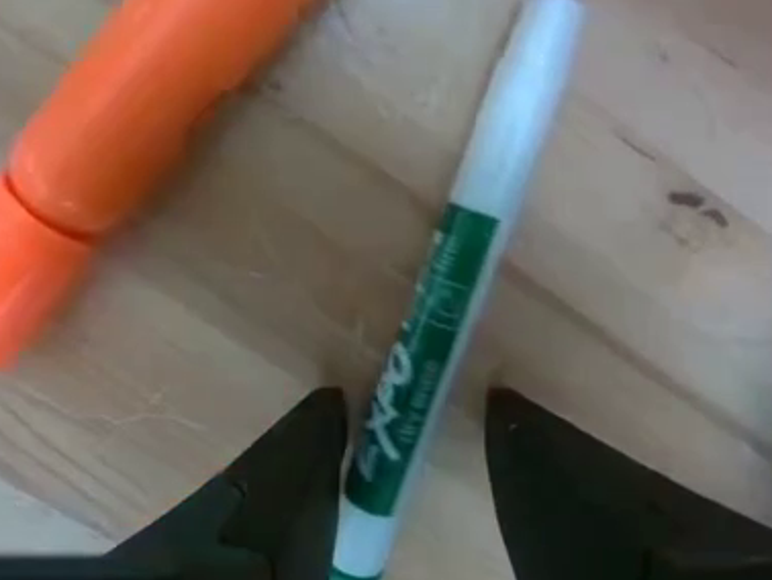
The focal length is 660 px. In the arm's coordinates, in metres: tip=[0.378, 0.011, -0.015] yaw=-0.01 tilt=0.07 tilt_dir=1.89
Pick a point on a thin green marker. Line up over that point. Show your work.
Thin green marker: at (438, 315)
Spot straight below the gripper: (412, 410)
Gap right in the picture ≈ 0.003 m
Gap up in the picture ≈ 0.019 m
Picture right, in the arm's axes = (cos(yaw), sin(yaw)) = (cos(-0.01), sin(-0.01)) = (1.000, -0.010)
Picture up, in the arm's axes = (-sin(yaw), cos(yaw)) = (0.010, 1.000)
Move = gap right × picture right + gap up × picture up = 0.003 × (1.000, -0.010) + 0.019 × (0.010, 1.000) = (0.003, 0.019) m
Goal = tip + move = (0.378, 0.011) + (0.003, 0.019) = (0.381, 0.030) m
Distance to move = √(0.003² + 0.019²) = 0.019 m
Lined up before moving (within 0.02 m)? 0.019 < 0.02, so yes
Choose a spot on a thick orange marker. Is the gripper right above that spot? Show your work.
Thick orange marker: at (119, 131)
Spot straight below the gripper: (412, 410)
Gap right in the picture ≈ -0.038 m
Gap up in the picture ≈ 0.046 m
Picture right, in the arm's axes = (cos(yaw), sin(yaw)) = (cos(-0.01), sin(-0.01)) = (1.000, -0.010)
Picture up, in the arm's axes = (-sin(yaw), cos(yaw)) = (0.010, 1.000)
Move = gap right × picture right + gap up × picture up = -0.038 × (1.000, -0.010) + 0.046 × (0.010, 1.000) = (-0.038, 0.046) m
Goal = tip + move = (0.378, 0.011) + (-0.038, 0.046) = (0.340, 0.057) m
Distance to move = √((-0.038)² + 0.046²) = 0.060 m
Lined up (within 0.02 m)? 0.060 ≥ 0.02, so no
